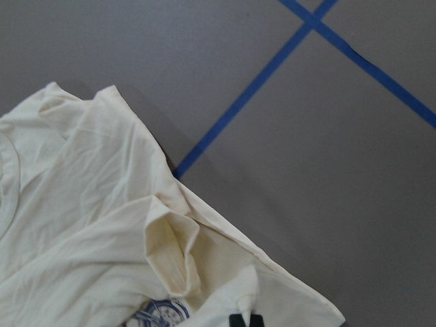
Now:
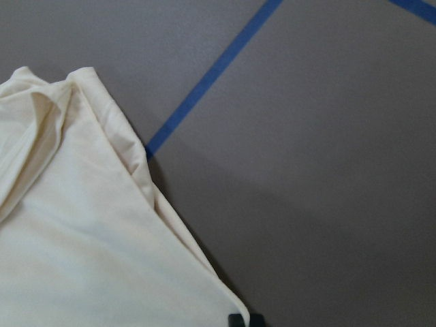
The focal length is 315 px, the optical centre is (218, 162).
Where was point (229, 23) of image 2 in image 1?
[249, 73]
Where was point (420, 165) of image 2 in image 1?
[372, 189]
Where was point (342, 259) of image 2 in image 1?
[320, 247]
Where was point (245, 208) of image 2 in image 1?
[257, 212]
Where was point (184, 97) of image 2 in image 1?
[212, 127]
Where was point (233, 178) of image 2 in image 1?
[249, 191]
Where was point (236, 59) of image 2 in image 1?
[253, 103]
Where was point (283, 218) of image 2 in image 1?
[283, 220]
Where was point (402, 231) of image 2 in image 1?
[358, 230]
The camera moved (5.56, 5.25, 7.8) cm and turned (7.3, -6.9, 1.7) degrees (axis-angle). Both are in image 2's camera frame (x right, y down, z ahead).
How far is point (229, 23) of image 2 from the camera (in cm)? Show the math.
Same point in image 1: (249, 73)
Lens distortion: small
With the camera's turn undone = (249, 73) rotated by (-7.3, 6.9, -1.7) degrees = (285, 112)
Disparity in y = 112 - 23 = 89 px
Pixels from centre = 112 - 162 = -50 px
Depth = (focal length * move down - pixels from centre * move ahead) / disparity = (315 * 5.25 - (-50) * 7.8) / 89 = (1653.75 - (-390)) / 89 = 2043.75 / 89 = 23.0 cm
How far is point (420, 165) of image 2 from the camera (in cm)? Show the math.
Same point in image 1: (372, 189)
Lens distortion: small
With the camera's turn undone = (372, 189) rotated by (-7.3, 6.9, -1.7) degrees = (427, 228)
Disparity in y = 228 - 165 = 63 px
Pixels from centre = 228 - 162 = 66 px
Depth = (focal length * move down - pixels from centre * move ahead) / disparity = (315 * 5.25 - 66 * 7.8) / 63 = (1653.75 - 514.8) / 63 = 1138.95 / 63 = 18.1 cm
